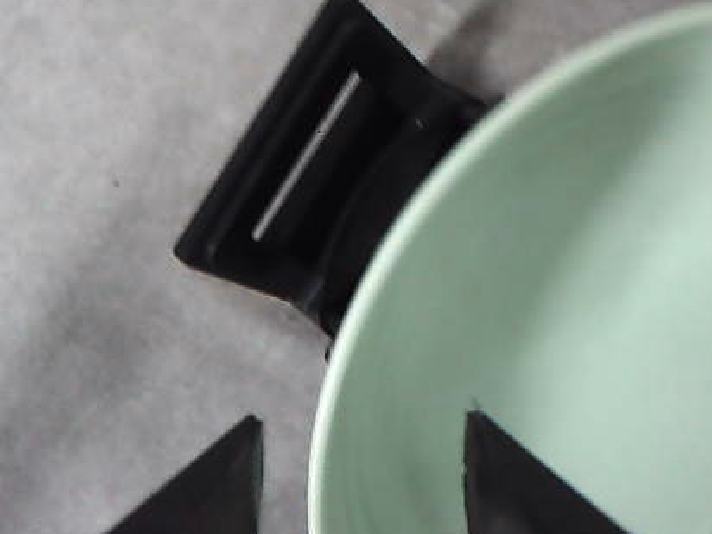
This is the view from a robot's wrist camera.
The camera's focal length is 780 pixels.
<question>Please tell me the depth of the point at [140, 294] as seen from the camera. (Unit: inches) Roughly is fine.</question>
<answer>Depth: 16 in.</answer>
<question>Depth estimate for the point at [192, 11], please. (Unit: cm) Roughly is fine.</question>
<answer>Roughly 43 cm.</answer>
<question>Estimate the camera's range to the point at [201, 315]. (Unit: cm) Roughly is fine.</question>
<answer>Its depth is about 38 cm.</answer>
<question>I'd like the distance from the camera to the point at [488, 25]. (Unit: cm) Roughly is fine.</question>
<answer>Close to 34 cm.</answer>
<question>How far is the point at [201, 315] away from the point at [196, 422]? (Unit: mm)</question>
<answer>Straight line: 51 mm.</answer>
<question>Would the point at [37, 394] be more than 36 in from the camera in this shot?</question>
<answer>No.</answer>
